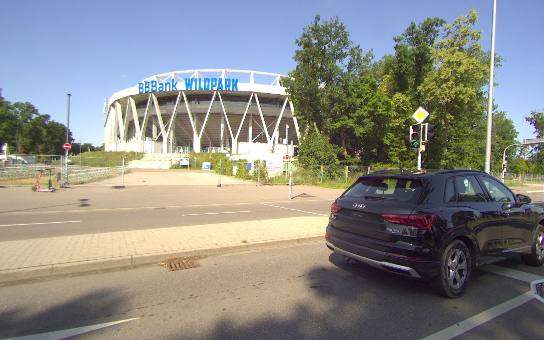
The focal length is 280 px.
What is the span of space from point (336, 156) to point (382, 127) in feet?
23.4

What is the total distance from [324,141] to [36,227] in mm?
26402

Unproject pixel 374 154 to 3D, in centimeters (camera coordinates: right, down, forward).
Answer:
(1450, -240, 4003)

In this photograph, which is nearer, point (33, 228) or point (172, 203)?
point (33, 228)

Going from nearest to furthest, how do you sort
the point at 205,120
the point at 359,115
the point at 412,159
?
the point at 359,115 → the point at 412,159 → the point at 205,120

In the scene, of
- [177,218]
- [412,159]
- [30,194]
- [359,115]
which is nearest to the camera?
[177,218]

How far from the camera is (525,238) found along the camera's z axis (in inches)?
183

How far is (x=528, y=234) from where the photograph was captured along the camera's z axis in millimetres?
4560

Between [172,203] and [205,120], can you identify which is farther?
[205,120]

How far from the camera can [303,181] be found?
27.4 metres

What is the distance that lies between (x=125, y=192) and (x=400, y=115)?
32.3 meters

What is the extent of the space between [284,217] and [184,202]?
7.05 m

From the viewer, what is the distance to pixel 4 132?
5569 cm

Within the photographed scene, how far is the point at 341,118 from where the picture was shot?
3120cm

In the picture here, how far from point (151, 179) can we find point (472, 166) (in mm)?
48358

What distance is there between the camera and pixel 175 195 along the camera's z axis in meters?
15.7

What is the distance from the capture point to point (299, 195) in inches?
697

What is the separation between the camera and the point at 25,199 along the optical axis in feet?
40.1

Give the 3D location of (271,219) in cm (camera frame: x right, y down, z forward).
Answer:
(-8, 131, 809)

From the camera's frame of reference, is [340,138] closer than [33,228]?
No

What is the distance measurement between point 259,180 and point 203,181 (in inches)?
216

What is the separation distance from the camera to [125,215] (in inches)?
368

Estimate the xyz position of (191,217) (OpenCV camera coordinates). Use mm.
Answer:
(-2664, 1395, 8974)
